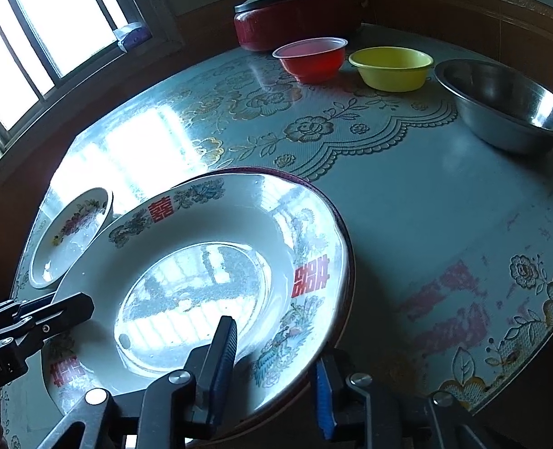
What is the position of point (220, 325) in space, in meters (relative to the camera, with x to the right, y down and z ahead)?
(-0.023, 0.041, 0.107)

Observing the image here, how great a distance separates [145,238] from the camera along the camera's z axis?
0.680 feet

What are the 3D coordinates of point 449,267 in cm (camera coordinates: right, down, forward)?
(11.4, 2.6, 15.7)

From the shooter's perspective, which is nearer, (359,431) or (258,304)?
(359,431)

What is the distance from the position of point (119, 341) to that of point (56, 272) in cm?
19.0

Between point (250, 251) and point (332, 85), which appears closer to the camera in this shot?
point (250, 251)

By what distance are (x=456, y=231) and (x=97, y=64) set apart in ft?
5.330

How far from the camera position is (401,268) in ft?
0.550

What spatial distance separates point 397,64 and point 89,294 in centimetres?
46.9

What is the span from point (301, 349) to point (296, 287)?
0.044 metres

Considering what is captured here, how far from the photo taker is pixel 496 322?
0.123 meters

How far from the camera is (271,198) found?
183mm

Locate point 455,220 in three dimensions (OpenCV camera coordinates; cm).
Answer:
(13.3, -0.6, 17.8)

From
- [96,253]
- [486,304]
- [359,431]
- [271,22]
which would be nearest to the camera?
[359,431]

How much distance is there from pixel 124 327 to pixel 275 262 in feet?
0.389

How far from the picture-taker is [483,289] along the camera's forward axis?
0.457 ft

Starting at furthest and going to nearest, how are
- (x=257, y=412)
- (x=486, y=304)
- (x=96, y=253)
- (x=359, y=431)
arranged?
(x=96, y=253), (x=486, y=304), (x=257, y=412), (x=359, y=431)

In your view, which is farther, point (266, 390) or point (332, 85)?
point (332, 85)

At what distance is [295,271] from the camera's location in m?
0.152

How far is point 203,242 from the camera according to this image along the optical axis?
20.4cm

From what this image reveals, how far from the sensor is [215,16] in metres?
1.112

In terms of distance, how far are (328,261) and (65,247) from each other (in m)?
0.335

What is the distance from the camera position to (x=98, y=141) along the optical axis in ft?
1.830
